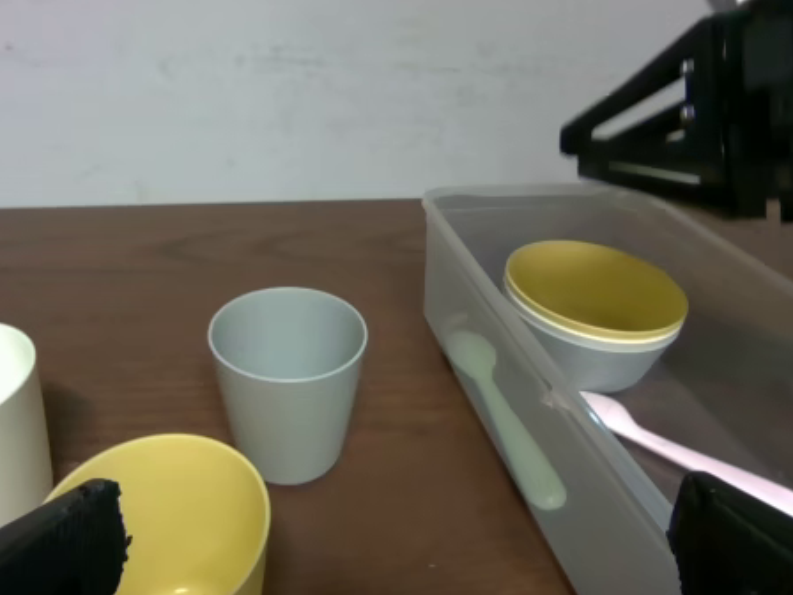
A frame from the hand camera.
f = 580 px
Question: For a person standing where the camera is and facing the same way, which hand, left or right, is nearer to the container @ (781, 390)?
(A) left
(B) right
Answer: B

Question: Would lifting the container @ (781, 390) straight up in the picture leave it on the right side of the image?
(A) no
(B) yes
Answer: B

